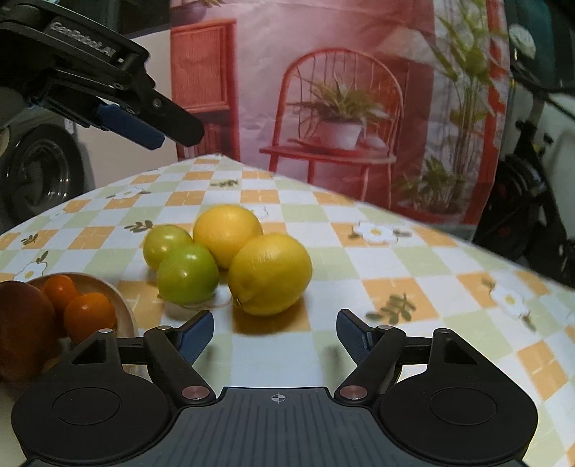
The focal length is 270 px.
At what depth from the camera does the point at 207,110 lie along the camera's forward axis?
0.720 meters

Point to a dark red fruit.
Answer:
(22, 323)

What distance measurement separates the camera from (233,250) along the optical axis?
211 mm

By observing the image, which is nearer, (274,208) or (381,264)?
(381,264)

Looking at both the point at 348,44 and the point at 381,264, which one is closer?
the point at 381,264

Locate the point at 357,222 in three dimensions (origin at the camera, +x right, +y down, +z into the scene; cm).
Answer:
(10.2, -3.5, 32.4)

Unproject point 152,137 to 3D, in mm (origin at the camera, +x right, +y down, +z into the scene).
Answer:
(-95, -88, 179)

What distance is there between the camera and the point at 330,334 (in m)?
0.179

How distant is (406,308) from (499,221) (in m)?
1.123

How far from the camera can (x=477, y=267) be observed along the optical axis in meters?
0.245

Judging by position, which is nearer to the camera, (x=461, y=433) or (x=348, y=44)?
(x=461, y=433)

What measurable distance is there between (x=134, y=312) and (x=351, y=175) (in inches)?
32.19

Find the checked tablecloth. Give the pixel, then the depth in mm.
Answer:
(377, 273), 237 mm

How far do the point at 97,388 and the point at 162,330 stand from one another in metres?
0.044

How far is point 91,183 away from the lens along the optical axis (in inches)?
43.89

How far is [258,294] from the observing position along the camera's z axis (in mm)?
167

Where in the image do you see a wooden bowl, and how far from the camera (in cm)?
[120, 305], 16.1 cm

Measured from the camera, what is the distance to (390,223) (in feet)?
1.070

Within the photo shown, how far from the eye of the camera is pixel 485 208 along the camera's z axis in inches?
36.69

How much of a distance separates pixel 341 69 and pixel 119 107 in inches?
29.36
